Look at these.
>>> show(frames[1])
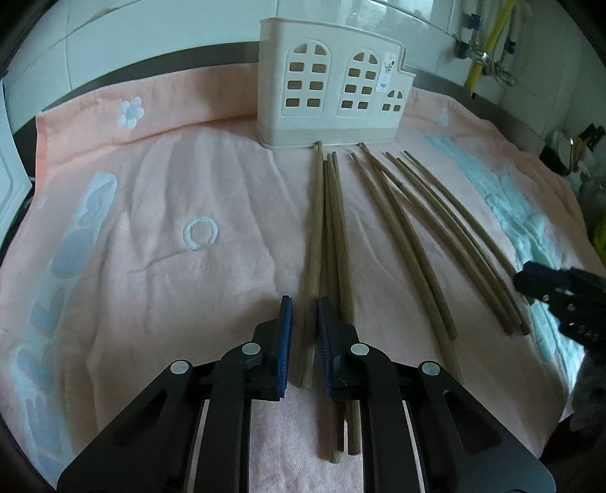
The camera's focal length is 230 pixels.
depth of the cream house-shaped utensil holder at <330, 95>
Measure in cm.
20.4 centimetres
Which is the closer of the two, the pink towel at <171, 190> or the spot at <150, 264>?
The spot at <150, 264>
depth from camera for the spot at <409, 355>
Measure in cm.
11.3 centimetres
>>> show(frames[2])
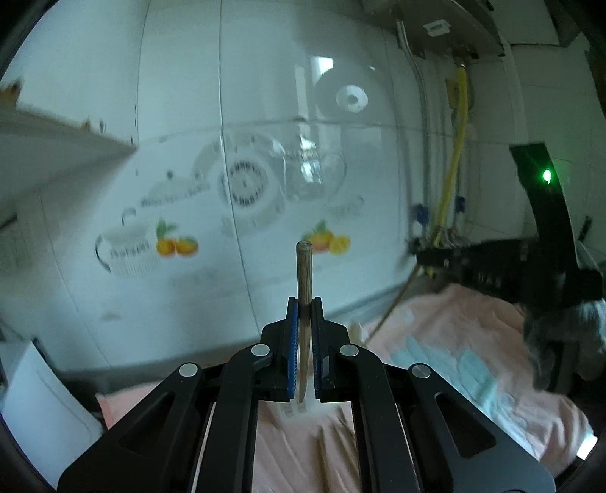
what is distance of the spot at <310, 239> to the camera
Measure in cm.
39.5 centimetres
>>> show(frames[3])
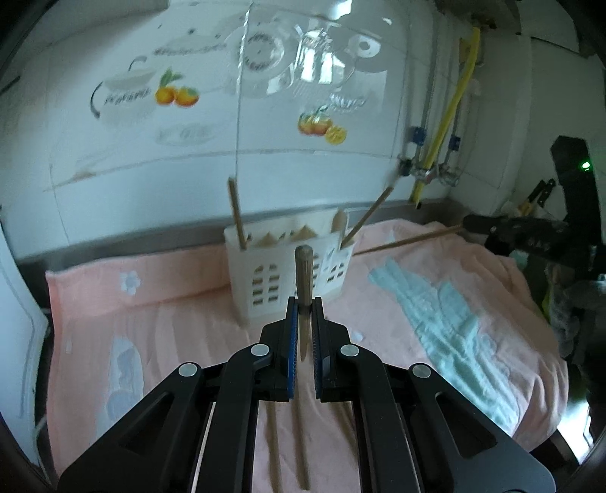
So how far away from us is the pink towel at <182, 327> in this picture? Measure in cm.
30.7 centimetres
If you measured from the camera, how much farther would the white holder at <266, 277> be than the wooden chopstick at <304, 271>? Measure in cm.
18.1 centimetres
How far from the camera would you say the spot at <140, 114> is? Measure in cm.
22.6 centimetres
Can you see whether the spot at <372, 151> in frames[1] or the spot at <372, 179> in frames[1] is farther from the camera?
The spot at <372, 151> in frames[1]
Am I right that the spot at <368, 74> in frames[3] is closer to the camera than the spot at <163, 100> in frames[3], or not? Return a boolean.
False
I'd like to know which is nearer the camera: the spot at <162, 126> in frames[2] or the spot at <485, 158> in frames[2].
The spot at <162, 126> in frames[2]
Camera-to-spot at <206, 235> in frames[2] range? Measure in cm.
31.9 centimetres
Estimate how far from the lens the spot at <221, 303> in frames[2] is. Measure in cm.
36.0 centimetres
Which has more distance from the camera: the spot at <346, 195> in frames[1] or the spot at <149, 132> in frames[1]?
The spot at <149, 132> in frames[1]
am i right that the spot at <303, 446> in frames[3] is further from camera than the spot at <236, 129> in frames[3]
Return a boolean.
False
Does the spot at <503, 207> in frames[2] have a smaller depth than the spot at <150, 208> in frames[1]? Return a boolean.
False
